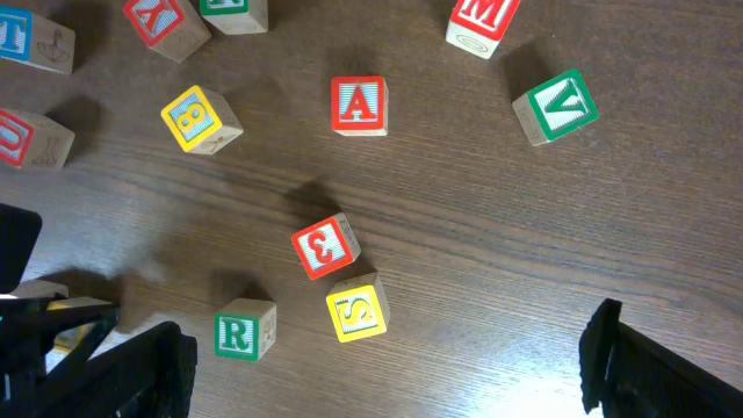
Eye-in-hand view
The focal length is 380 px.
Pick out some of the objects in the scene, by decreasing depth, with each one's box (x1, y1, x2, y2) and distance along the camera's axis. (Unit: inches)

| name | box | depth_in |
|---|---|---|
| red letter block | [0, 109, 75, 170] | 9.6 |
| green letter block | [215, 300, 276, 362] | 9.3 |
| red letter block | [124, 0, 211, 63] | 8.9 |
| red letter block | [293, 212, 361, 280] | 8.9 |
| red letter block | [332, 77, 389, 136] | 8.5 |
| red letter block | [447, 0, 520, 59] | 8.0 |
| green letter block | [513, 70, 599, 146] | 8.0 |

